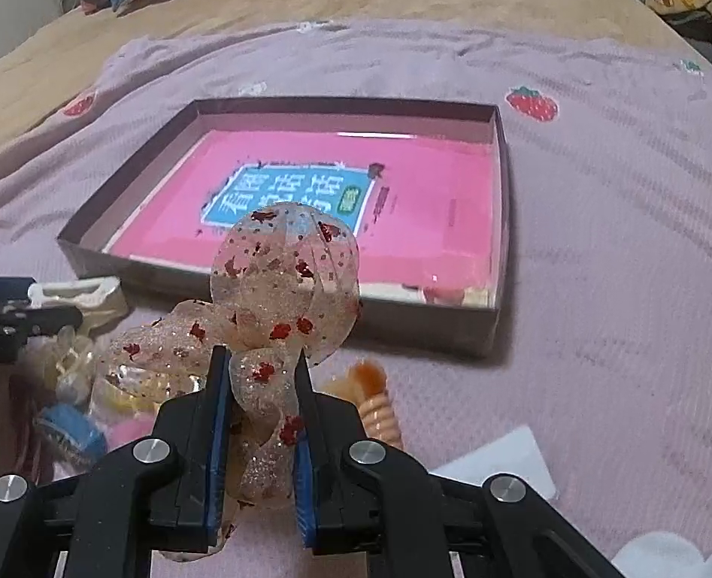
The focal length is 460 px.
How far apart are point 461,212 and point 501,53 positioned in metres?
0.325

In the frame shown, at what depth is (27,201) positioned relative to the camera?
1.260 feet

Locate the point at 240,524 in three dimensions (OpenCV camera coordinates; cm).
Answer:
(-4.9, 11.4, 19.6)

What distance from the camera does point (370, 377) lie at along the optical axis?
0.720 feet

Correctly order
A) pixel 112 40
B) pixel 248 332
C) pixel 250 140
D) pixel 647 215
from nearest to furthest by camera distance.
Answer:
pixel 248 332, pixel 647 215, pixel 250 140, pixel 112 40

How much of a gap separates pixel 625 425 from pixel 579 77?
425mm

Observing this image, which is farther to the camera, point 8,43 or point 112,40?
point 8,43

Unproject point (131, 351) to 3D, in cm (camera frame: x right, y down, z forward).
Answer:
(-7.1, 2.1, 13.6)

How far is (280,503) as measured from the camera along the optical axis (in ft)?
0.376

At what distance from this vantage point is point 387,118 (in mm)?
400

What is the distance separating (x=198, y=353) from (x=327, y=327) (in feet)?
0.134

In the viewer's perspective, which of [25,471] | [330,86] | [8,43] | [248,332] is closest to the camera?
[248,332]

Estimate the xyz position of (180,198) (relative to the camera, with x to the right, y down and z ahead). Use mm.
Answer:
(-150, -78, 372)

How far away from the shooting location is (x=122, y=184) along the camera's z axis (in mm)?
352

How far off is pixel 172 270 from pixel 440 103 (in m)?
0.268

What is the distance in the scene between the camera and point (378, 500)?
0.071 m

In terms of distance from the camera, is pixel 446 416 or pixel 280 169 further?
pixel 280 169

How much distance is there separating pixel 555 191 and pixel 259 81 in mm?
361

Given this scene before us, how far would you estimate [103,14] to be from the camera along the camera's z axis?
45.26 inches

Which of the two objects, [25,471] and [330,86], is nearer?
[25,471]

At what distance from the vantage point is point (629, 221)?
30.4cm

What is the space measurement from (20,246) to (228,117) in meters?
0.246

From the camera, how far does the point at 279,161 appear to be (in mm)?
396
